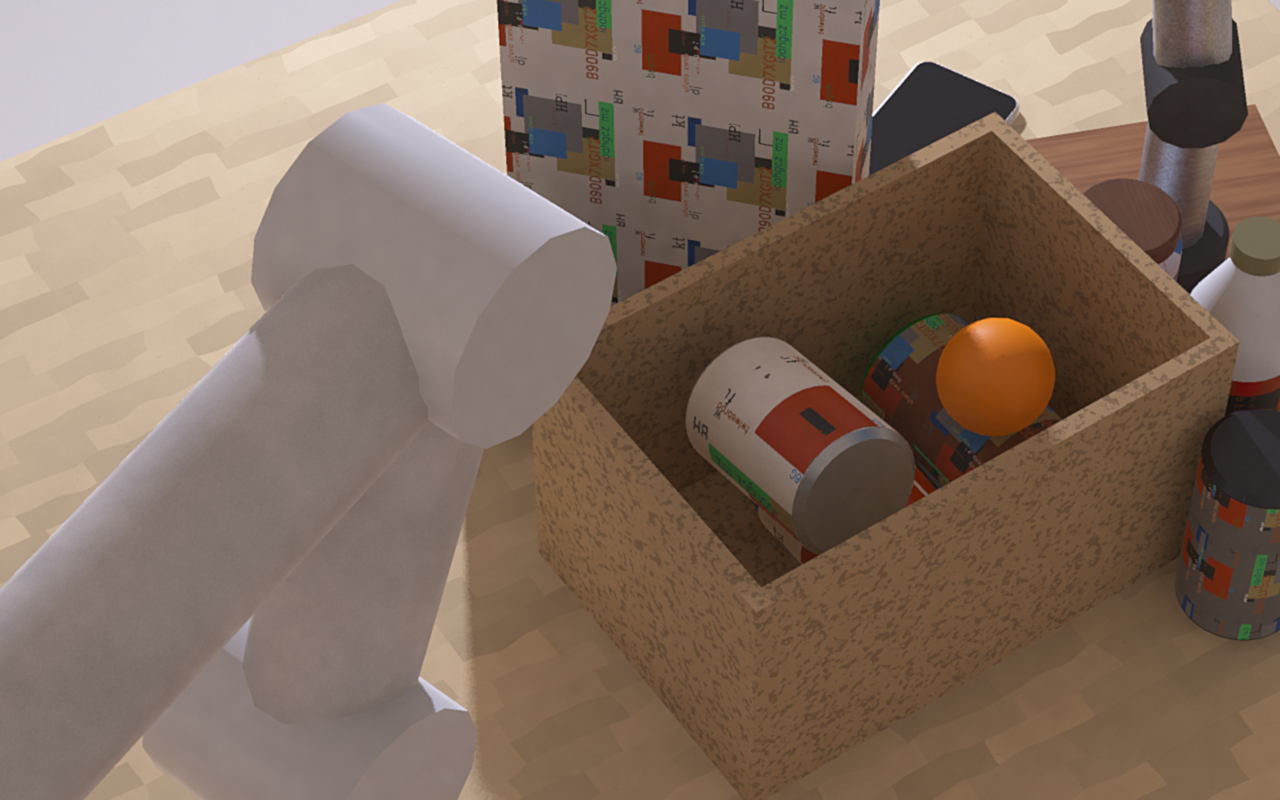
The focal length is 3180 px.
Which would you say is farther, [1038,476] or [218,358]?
[218,358]

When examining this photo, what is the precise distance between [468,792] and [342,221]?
0.459 metres

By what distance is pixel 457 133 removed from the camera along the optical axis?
1.953 meters

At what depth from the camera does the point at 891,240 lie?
172.4 centimetres

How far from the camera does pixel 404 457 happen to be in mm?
1315

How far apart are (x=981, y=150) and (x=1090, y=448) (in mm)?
205

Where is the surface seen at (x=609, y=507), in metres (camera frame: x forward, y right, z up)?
(1.615, -0.015, -0.055)

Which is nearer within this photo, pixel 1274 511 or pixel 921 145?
pixel 1274 511

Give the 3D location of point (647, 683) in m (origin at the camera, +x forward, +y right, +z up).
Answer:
(1.686, 0.004, -0.150)

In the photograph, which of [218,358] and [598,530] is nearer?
[598,530]

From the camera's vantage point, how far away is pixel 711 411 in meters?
1.634

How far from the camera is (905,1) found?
6.644 ft

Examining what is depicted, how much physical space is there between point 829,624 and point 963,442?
0.191 meters

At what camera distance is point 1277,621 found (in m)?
1.691

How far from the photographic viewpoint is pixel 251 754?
54.77 inches

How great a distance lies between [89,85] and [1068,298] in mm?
1702

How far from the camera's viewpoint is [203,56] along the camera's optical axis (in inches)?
127.28

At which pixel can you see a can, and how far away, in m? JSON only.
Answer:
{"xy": [798, 443], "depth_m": 1.584}
